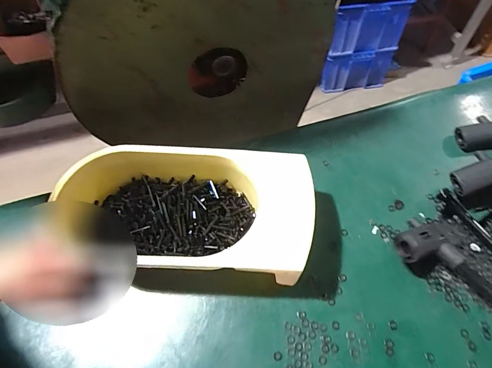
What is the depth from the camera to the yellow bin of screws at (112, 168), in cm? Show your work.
Edge pixels: (51, 192), (315, 222)
Physical size parallel to the image plane ≈ 32.8 cm
Size in pixels = √((315 - 51)² + (222 - 192)²) = 266 px
Focal length ≈ 330 px
Depth = focal length × physical size / size in pixels = 330 × 32.8 / 266 = 40.7 cm
